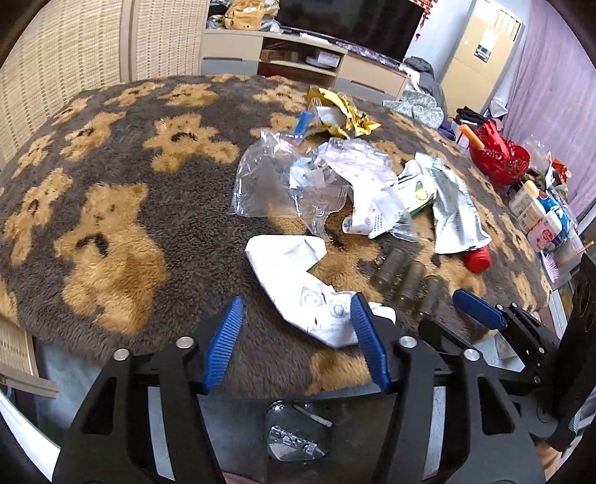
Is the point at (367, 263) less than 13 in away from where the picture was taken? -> yep
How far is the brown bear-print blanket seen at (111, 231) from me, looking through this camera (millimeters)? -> It's 135 mm away.
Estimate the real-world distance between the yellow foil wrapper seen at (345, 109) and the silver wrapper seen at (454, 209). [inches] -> About 6.9 in.
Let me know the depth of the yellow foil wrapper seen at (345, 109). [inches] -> 9.8 in, roughly.
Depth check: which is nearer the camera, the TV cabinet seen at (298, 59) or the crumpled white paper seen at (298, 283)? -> The crumpled white paper, I think.
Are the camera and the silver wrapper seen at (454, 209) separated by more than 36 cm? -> nope
